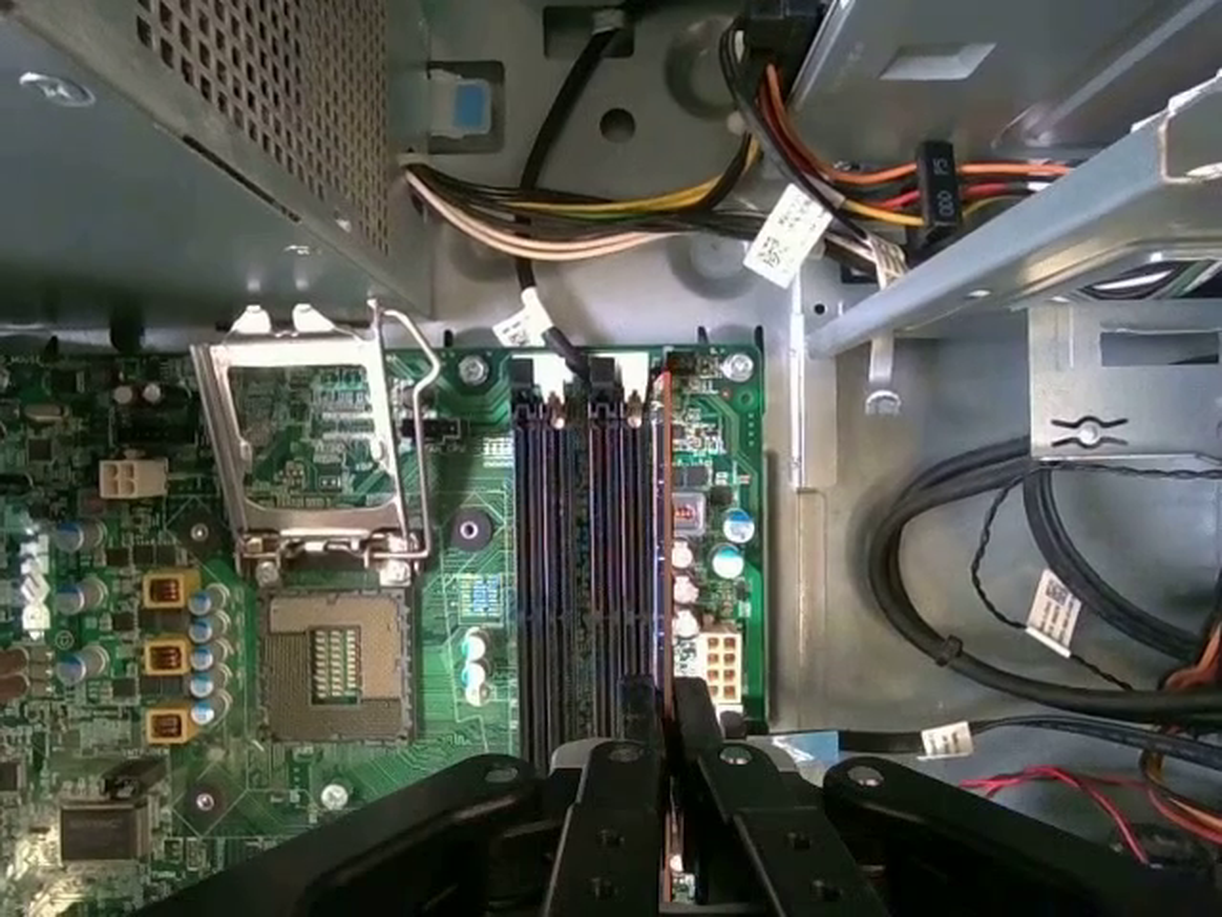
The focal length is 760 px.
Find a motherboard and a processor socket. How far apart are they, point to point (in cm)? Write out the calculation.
Motherboard: pixel (115, 574), depth ≈ 20.8 cm
Processor socket: pixel (335, 661), depth ≈ 20.7 cm
Difference across the image ≈ 6.6 cm
Depth difference = 20.8 - 20.7 = 0.1 cm
Straight-line distance = √(difference across the image² + depth difference²) = √(6.6² + 0.1²) = 6.6 cm
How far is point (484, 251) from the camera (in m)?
0.215
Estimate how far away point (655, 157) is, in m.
0.215
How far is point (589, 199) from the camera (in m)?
0.206
